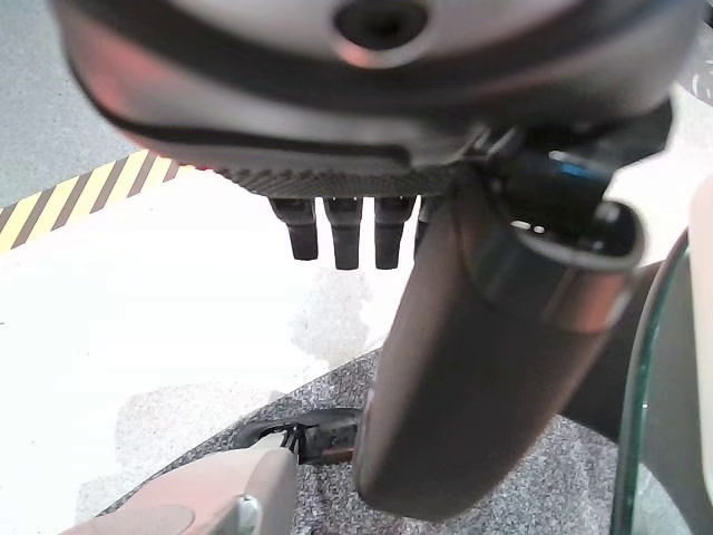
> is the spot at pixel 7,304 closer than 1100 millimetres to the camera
Yes
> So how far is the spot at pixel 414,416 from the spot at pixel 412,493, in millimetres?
28 millimetres
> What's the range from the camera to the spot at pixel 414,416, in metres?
0.084 metres
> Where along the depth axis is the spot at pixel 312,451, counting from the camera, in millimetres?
473 millimetres
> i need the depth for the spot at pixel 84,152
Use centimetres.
61.1 centimetres
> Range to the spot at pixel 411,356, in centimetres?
8.3 centimetres
